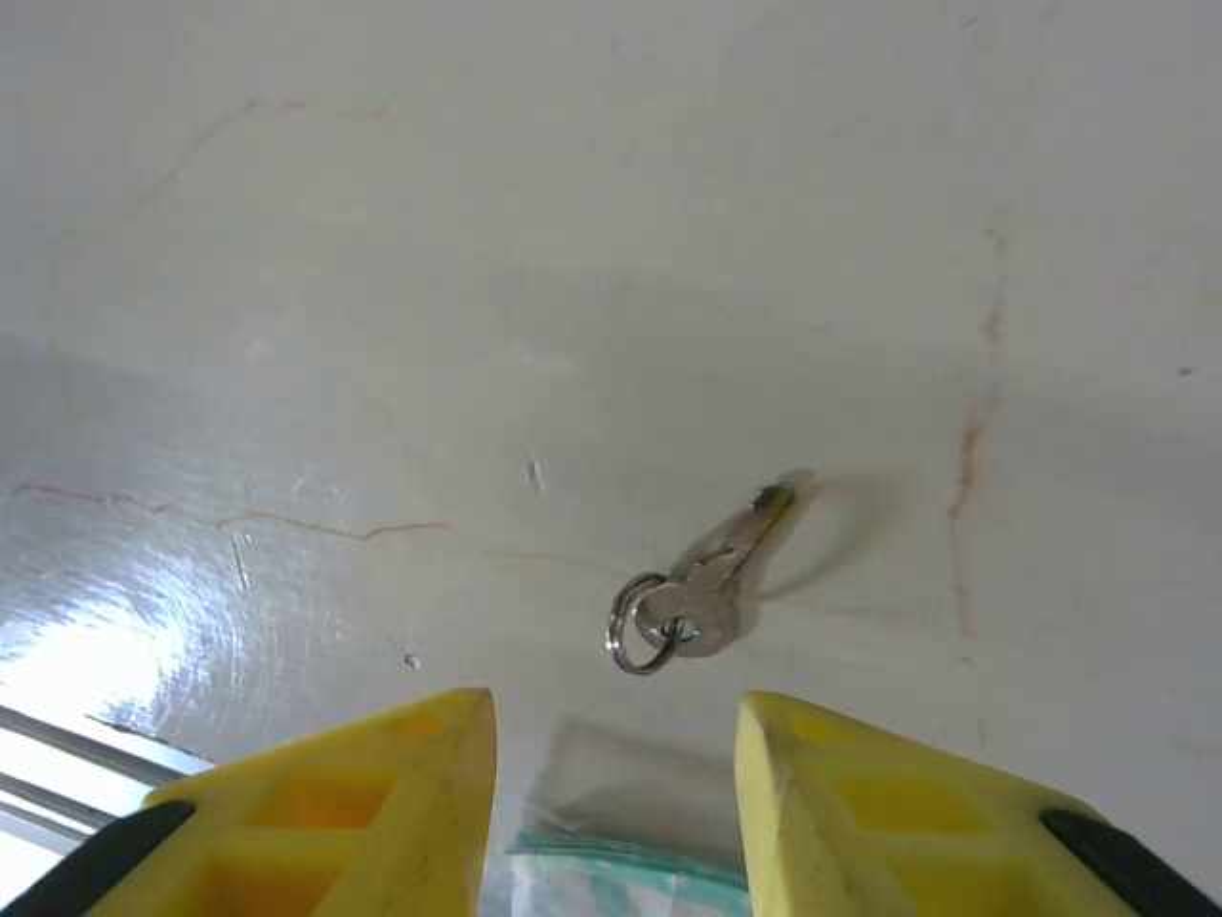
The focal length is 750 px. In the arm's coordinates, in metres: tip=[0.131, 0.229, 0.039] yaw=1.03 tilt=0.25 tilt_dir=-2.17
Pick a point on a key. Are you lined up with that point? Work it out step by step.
Key: pixel (697, 600)
Where the gripper would land: (657, 609)
Error right in the image ≈ 0.006 m
Error up in the image ≈ 0.002 m
Image right, in the arm's axes = (cos(yaw), sin(yaw)) = (cos(1.03), sin(1.03)) = (0.515, 0.857)
Image up, in the arm's axes = (-sin(yaw), cos(yaw)) = (-0.857, 0.515)
Move = error right · image right + error up · image up = 0.006 · (0.515, 0.857) + 0.002 · (-0.857, 0.515) = (0.001, 0.006) m
Target = tip + move = (0.131, 0.229) + (0.001, 0.006) = (0.132, 0.235) m
Distance to move = √(0.001² + 0.006²) = 0.006 m
Lined up (within 0.02 m)? 0.006 < 0.02, so yes
